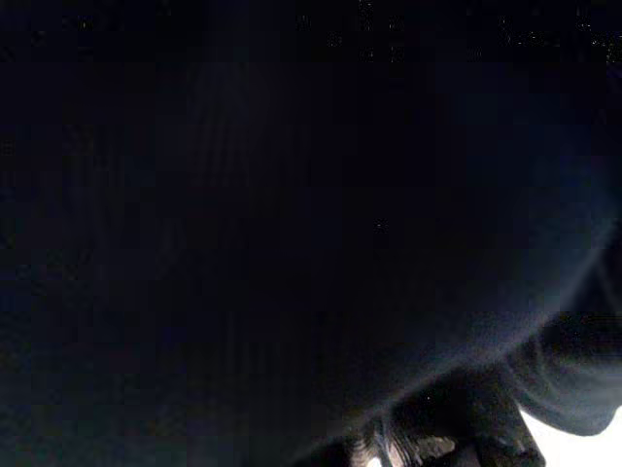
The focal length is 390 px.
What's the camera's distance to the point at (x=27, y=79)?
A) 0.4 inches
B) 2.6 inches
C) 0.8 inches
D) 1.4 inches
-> B
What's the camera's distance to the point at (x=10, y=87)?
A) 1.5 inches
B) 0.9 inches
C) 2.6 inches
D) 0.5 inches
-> C
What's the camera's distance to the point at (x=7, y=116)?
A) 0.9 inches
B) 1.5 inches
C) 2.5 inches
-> C
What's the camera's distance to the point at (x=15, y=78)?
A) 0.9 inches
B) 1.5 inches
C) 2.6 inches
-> C
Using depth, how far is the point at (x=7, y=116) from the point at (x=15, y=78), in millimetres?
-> 7 millimetres
